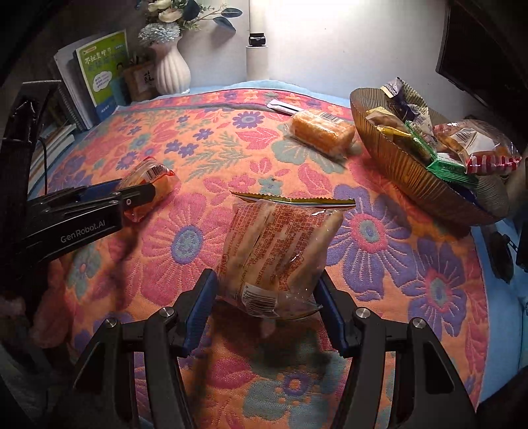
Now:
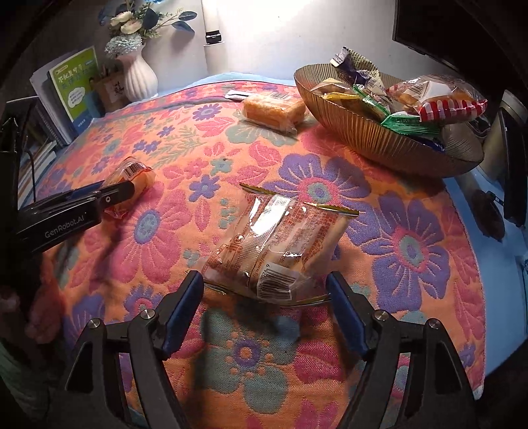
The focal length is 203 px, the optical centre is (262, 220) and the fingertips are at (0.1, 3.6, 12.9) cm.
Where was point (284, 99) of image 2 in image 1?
[336, 122]
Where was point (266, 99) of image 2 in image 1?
[316, 118]
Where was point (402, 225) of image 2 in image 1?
[434, 268]
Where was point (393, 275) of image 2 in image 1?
[422, 315]
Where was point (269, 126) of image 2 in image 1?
[317, 148]
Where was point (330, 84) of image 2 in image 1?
[384, 116]
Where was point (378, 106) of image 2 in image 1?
[427, 147]
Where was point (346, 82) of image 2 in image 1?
[396, 114]
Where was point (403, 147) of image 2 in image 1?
[443, 192]
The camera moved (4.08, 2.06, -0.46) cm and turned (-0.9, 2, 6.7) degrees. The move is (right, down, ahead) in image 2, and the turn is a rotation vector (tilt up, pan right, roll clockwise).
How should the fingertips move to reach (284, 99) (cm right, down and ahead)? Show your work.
Match in image 1: (336, 122)
Lens distortion: too large to triangulate
Depth by eye: about 22.9 cm
Right of the camera: about 3.0 cm
Down from the camera: about -15.7 cm
Offset = (right, down, depth) - fingertips = (3.0, -15.7, 22.9) - (0.1, 3.6, 12.9) = (2.9, -19.3, 10.0) cm
Between the fingers? no
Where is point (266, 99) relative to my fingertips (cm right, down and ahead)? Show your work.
Match in image 1: (316, 118)
Lens distortion: too large to triangulate
Depth by eye: about 23.5 cm
Right of the camera: about 0.5 cm
Down from the camera: about -16.1 cm
Offset = (right, down, depth) - fingertips = (0.5, -16.1, 23.5) - (0.1, 3.6, 12.9) = (0.4, -19.7, 10.6) cm
Between the fingers? no
